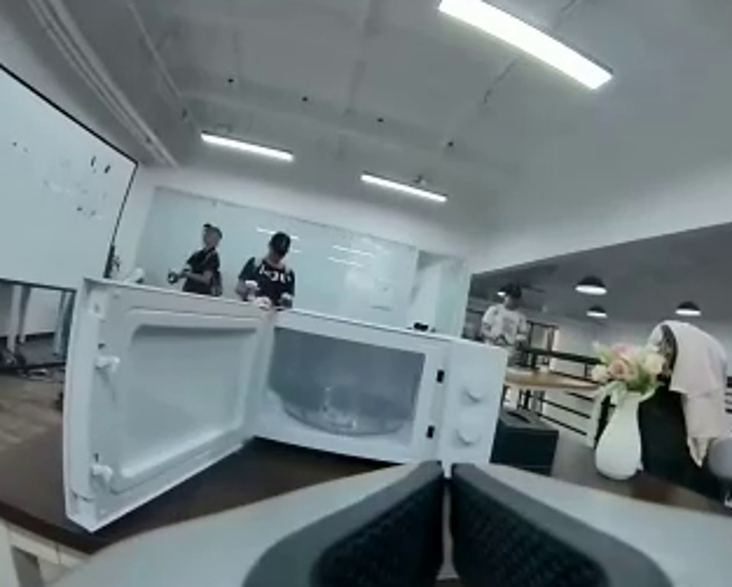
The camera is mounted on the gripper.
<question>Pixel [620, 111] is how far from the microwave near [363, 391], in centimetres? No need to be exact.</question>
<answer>422 cm.</answer>
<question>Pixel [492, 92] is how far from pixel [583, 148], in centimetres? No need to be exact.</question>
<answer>134 cm.</answer>
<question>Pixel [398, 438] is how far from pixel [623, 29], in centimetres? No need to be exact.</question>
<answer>355 cm.</answer>
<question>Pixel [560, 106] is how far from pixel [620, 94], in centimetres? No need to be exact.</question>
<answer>74 cm.</answer>
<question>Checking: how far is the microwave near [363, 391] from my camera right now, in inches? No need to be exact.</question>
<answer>27 in.</answer>
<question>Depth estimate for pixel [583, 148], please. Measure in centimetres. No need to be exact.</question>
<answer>361 cm.</answer>
